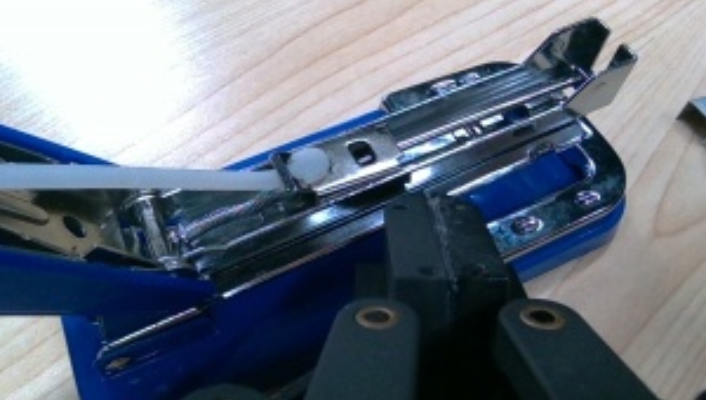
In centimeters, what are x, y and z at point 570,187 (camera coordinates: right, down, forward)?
(5.1, -0.3, 11.8)

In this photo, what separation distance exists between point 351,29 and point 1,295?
0.140 m

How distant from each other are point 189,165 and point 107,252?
57mm

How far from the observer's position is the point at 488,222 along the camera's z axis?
0.114 metres

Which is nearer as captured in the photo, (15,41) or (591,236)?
(591,236)

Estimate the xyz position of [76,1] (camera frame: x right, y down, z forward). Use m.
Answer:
(-0.097, -0.069, 0.187)

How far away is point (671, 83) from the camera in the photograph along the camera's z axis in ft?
0.556

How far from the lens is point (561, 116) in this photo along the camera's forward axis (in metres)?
0.123

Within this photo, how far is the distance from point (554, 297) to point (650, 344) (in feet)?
0.077

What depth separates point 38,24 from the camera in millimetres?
178

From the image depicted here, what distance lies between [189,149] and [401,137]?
0.221 feet

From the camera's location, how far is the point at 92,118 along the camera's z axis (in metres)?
0.152

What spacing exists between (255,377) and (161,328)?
0.81 inches

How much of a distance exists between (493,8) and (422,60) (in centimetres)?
4.4

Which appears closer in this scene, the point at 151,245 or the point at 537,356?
the point at 537,356

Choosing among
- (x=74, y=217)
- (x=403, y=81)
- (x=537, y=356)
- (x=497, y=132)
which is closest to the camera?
(x=537, y=356)

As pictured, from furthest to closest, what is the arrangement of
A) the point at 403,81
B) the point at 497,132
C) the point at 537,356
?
1. the point at 403,81
2. the point at 497,132
3. the point at 537,356

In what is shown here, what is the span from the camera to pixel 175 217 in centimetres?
9.2

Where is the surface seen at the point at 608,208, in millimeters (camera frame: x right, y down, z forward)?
(60, 2, 117)

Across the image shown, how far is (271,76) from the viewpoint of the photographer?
0.542 feet

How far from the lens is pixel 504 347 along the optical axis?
67 millimetres

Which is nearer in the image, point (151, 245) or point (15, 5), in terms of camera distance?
point (151, 245)

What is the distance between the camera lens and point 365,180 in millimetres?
96
